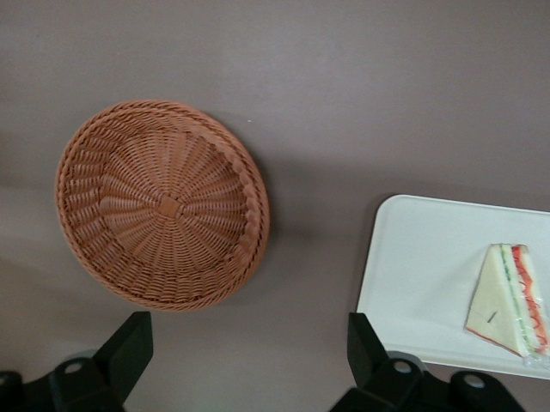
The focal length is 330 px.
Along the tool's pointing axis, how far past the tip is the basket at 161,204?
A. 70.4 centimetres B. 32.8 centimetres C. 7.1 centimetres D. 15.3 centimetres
B
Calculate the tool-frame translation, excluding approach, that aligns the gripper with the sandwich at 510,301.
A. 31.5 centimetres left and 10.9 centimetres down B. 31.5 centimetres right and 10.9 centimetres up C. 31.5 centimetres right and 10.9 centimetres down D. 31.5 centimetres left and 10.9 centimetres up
C
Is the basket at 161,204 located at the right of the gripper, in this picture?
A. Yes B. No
B
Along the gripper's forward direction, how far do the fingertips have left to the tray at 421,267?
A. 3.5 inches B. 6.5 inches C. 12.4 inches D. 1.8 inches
C
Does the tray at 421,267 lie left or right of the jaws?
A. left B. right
B
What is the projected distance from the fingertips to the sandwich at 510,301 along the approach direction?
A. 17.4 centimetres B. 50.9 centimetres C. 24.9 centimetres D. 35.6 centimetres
C
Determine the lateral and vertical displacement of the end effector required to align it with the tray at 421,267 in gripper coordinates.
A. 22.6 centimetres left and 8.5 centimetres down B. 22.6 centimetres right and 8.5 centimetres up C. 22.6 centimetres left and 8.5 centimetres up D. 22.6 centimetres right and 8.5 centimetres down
D
